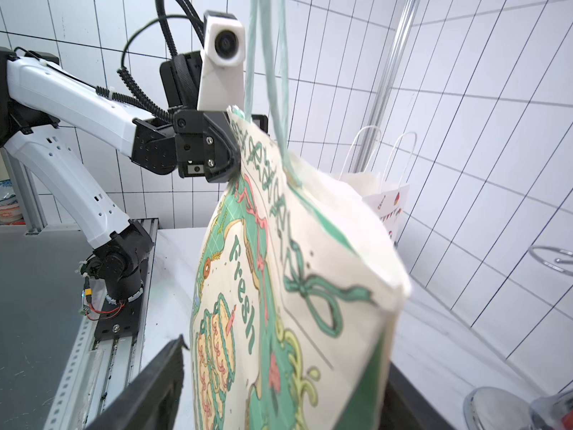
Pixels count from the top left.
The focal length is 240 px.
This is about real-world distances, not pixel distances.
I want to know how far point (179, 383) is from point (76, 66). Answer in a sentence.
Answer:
Measured point to point, point (179, 383) and point (76, 66) are 692 mm apart.
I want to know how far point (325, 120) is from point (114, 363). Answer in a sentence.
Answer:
Measured point to point, point (325, 120) and point (114, 363) are 783 mm apart.
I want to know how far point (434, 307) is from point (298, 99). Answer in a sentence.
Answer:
Measured point to point, point (434, 307) and point (298, 99) are 647 mm apart.
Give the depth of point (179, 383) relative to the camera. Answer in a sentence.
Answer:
In this image, the depth of point (179, 383) is roughly 86 mm.
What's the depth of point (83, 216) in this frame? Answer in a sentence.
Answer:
Judging by eye, point (83, 216) is 377 mm from the camera.
